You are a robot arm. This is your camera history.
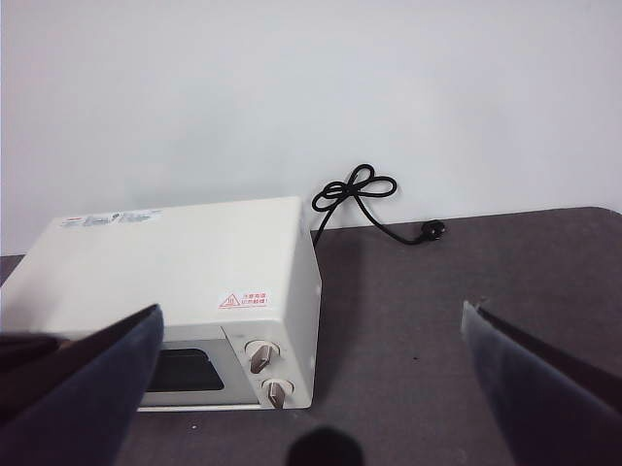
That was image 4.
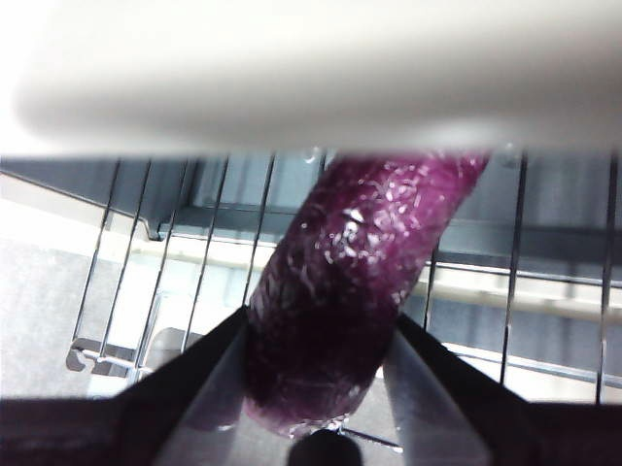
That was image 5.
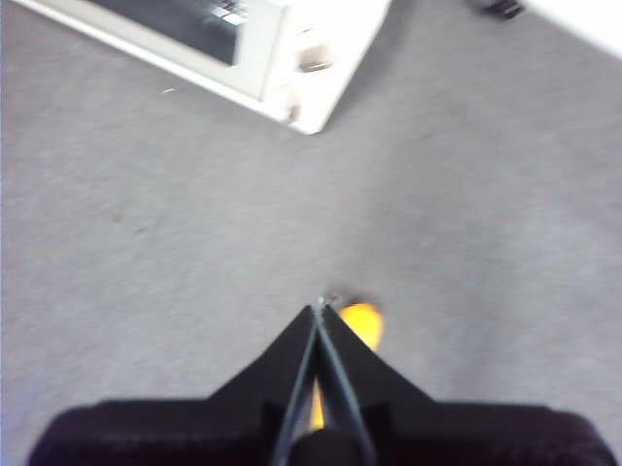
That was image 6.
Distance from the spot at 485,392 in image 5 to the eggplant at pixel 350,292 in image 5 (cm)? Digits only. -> 3.5
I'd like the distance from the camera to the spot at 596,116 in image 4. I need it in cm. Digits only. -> 66.9
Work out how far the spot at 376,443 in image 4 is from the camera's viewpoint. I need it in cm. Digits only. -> 52.4
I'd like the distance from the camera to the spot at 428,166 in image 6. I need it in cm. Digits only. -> 54.2
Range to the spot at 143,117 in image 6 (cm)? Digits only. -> 45.7
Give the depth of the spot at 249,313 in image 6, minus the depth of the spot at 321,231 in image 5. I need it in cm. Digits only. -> 33.7
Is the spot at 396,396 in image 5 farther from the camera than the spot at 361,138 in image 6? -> Nope
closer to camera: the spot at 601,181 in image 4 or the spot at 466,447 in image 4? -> spot at 466,447 in image 4
